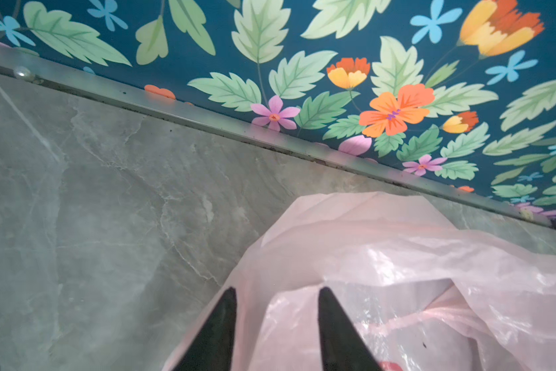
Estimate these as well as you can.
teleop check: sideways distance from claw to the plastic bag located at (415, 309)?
Right by 0.159 m.

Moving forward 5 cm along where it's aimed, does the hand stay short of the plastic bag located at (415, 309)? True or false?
True.

